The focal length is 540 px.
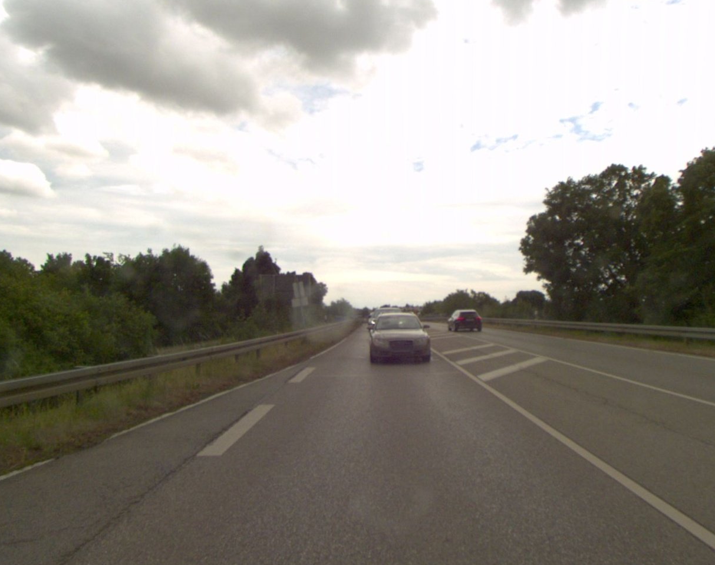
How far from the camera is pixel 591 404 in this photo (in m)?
8.59

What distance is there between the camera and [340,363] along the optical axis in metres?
16.5

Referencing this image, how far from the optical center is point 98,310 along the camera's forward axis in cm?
2770

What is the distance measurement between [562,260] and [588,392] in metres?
24.6

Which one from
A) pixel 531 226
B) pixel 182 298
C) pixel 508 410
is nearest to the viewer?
pixel 508 410

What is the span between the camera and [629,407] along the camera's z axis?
325 inches

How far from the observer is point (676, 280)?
22.9m

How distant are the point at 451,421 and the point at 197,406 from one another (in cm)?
450

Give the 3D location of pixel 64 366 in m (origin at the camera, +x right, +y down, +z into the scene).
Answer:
(-11.35, 3.32, 21.15)

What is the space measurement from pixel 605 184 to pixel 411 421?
28.5 meters

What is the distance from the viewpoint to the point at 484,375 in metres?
12.6

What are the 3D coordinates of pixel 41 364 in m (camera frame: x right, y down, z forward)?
(-11.19, 2.98, 19.38)

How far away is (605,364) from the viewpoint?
1389cm

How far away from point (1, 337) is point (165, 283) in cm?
2975

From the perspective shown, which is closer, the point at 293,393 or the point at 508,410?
the point at 508,410

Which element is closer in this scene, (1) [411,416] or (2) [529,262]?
(1) [411,416]

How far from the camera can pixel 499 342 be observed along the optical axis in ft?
76.8

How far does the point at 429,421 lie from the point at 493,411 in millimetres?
1240

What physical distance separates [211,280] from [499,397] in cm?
4559

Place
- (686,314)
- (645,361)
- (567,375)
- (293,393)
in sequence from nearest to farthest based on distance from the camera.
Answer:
(293,393) → (567,375) → (645,361) → (686,314)

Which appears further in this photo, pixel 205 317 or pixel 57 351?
pixel 205 317

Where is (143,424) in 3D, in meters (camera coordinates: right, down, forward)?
(-3.10, 2.09, 7.84)

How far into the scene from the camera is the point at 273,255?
153ft
